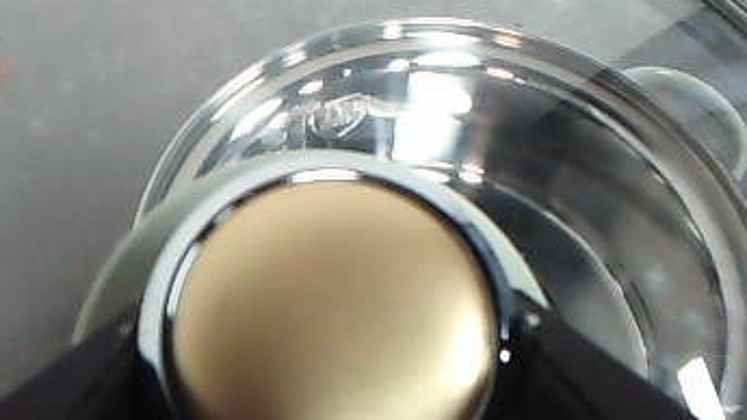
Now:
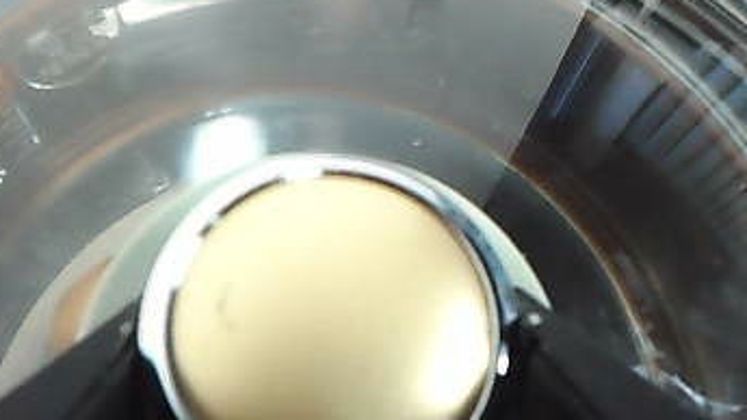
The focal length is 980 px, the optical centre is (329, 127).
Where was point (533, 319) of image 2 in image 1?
on the gripper
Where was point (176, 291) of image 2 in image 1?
moved
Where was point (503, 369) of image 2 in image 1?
moved
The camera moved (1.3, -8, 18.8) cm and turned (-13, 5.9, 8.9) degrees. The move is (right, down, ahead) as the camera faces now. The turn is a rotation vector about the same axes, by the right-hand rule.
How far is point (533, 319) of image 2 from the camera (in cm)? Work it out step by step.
Match in image 1: it moves with the camera, so can't triangulate
Depth ≈ 11.8 cm
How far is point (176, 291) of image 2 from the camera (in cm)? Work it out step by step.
Match in image 1: it moved, so can't triangulate
Depth ≈ 11.2 cm
